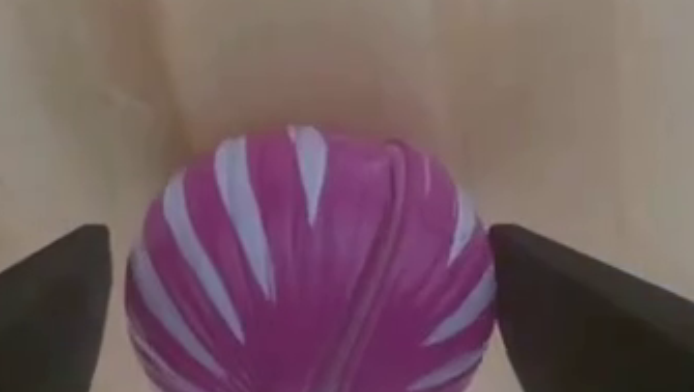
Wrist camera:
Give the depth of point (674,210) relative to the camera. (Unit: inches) around 5.2 inches
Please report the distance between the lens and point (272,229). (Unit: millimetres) around 93 millimetres
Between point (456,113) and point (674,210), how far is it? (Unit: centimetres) around 4.5 centimetres
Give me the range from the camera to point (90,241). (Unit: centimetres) around 9.4 centimetres
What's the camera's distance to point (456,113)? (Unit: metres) around 0.119 metres
